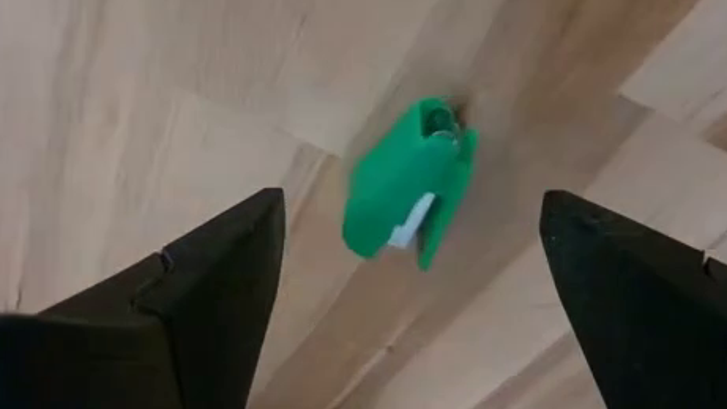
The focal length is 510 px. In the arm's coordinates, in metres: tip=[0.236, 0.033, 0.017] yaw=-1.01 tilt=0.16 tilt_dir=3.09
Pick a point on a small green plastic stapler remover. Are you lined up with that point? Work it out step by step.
Small green plastic stapler remover: at (409, 185)
Where the gripper would land: (416, 210)
Error right in the picture ≈ -0.002 m
Error up in the picture ≈ 0.007 m
Picture right, in the arm's axes = (cos(yaw), sin(yaw)) = (cos(-1.01), sin(-1.01)) = (0.532, -0.847)
Picture up, in the arm's axes = (-sin(yaw), cos(yaw)) = (0.847, 0.532)
Move = error right × picture right + error up × picture up = -0.002 × (0.532, -0.847) + 0.007 × (0.847, 0.532) = (0.005, 0.005) m
Target = tip + move = (0.236, 0.033) + (0.005, 0.005) = (0.241, 0.038) m
Length of the move = √(0.005² + 0.005²) = 0.007 m
Lined up (within 0.02 m)? 0.007 < 0.02, so yes
